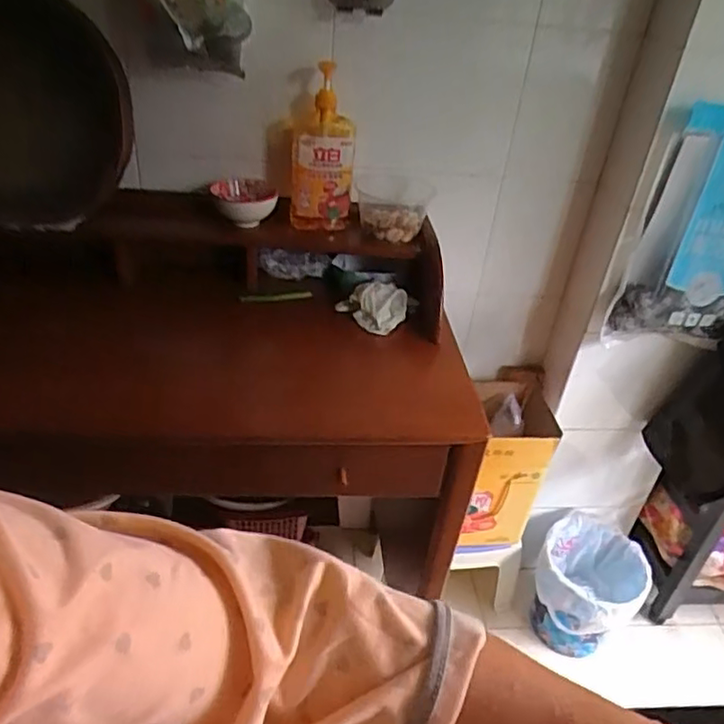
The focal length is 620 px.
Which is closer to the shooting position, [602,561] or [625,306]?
[625,306]

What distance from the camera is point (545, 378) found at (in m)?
1.38

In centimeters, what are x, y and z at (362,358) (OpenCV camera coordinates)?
(0.1, -0.5, 104.4)

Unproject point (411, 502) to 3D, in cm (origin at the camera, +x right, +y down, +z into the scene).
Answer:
(7.2, 20.6, 89.9)

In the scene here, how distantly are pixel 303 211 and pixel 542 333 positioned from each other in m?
0.63

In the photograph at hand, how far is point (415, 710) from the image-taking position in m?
0.25

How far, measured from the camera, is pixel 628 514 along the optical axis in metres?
1.45

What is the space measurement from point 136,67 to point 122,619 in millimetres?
973

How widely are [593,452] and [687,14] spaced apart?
2.897ft

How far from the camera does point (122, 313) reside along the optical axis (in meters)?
1.03

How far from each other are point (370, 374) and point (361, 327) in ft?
0.26

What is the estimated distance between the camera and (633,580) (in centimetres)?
134.8

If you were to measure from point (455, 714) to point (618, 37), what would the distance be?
111.2 centimetres

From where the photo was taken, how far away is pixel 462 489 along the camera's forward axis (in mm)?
886

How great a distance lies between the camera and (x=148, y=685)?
22.2 centimetres

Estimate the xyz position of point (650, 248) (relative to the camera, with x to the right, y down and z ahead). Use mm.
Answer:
(513, -201, 1095)

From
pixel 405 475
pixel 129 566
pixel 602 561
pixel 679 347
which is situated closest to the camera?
pixel 129 566

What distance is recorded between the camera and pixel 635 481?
4.670ft

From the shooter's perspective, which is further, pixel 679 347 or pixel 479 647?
pixel 679 347

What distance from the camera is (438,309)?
3.315 feet

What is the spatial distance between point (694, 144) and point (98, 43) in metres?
0.96

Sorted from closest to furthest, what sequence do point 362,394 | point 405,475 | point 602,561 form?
point 405,475
point 362,394
point 602,561

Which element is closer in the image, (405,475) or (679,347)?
(405,475)
